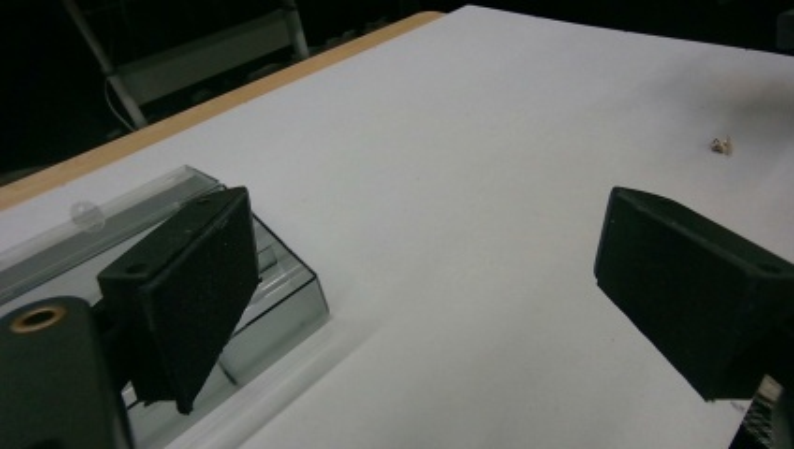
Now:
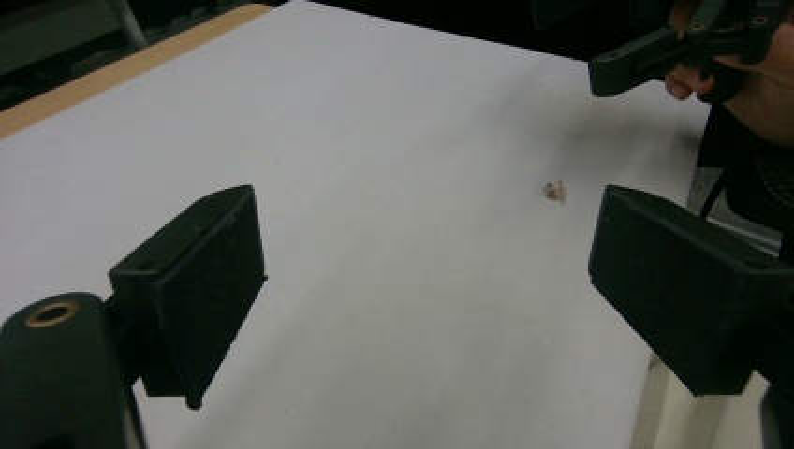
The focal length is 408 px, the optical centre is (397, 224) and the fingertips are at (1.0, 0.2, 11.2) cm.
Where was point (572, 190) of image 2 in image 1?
[740, 147]
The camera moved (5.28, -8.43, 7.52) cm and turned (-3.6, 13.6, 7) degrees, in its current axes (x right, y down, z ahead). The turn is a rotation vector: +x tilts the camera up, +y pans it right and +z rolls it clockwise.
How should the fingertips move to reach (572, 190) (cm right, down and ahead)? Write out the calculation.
Match in image 1: (740, 147)
Lens distortion: small
With the camera's turn undone = (740, 147) rotated by (3.6, -13.6, -7) degrees = (593, 103)
Disparity in y = 103 - 190 = -87 px
Pixels from centre = 103 - 224 = -121 px
Depth = (focal length * move down - pixels from centre * move ahead) / disparity = (408 * (-8.43) - (-121) * 7.52) / (-87) = (-3439.44 - (-909.92)) / (-87) = -2529.52 / (-87) = 29.1 cm
Right of the camera = (x - centre x) * depth / focal length = (572 - 397) * 29.1 / 408 = 12.5 cm
Down from the camera = (y - centre y) * depth / focal length = (190 - 224) * 29.1 / 408 = -2.4 cm
Offset = (right, down, depth) - fingertips = (12.5, -2.4, 29.1) - (1.0, 0.2, 11.2) = (11.5, -2.6, 17.9) cm
Is that point where the fingertips would close? no
